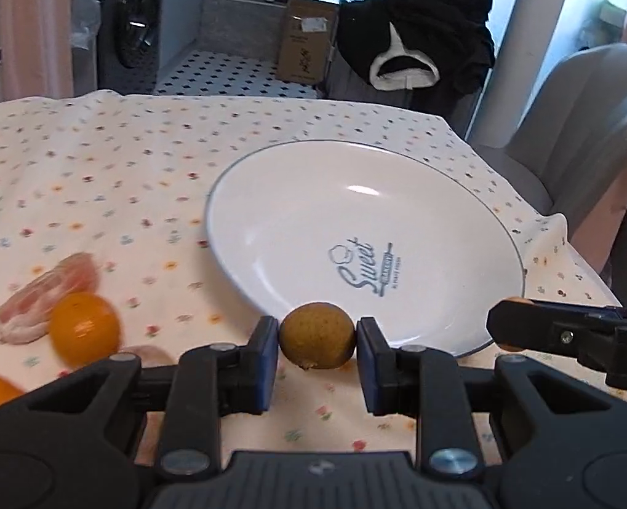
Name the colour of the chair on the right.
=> The chair on the right is grey.
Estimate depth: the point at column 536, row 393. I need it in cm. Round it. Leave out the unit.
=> 8
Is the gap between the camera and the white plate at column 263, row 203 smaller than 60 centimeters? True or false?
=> True
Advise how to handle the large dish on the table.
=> Grip the rim gently; avoid knocking it.
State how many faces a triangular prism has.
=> A triangular prism has five faces.
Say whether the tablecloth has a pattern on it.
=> Yes, it does.
